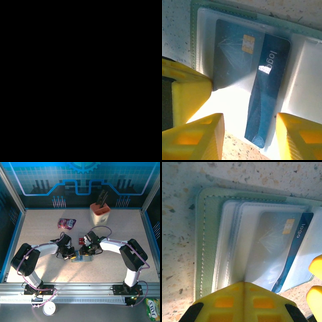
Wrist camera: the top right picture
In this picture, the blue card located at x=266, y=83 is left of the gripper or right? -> right
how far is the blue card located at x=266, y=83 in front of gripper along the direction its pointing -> 2.0 centimeters
